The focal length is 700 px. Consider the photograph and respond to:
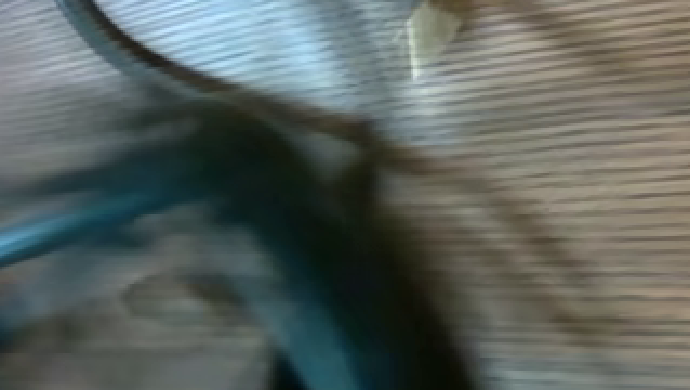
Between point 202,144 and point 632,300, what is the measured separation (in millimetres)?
118

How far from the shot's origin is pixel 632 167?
5.52 inches

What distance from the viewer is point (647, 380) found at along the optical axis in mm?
147

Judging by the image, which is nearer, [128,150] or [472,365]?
[472,365]

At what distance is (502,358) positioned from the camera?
16.4cm

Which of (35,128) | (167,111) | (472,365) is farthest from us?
(35,128)

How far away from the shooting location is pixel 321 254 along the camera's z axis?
0.185m

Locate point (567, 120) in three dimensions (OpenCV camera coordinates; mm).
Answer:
(48, -16, 146)

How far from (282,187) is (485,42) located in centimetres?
6.5

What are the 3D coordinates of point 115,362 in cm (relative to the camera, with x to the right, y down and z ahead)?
(-7.1, 5.4, 23.4)

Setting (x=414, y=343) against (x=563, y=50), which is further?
(x=414, y=343)

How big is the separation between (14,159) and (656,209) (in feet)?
0.627

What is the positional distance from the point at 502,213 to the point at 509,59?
0.112 ft

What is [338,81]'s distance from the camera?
0.172m

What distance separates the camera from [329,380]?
0.632ft

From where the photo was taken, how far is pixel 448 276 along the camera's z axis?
16.8 cm

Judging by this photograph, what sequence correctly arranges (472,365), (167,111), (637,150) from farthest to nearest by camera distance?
(167,111), (472,365), (637,150)

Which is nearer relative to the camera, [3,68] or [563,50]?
[563,50]

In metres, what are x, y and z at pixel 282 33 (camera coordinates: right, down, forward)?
(-0.014, -0.038, 0.178)

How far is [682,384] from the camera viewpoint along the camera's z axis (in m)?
0.143

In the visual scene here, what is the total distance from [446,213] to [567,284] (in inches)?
1.29

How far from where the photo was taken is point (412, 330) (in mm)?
176

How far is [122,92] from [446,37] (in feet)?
0.318
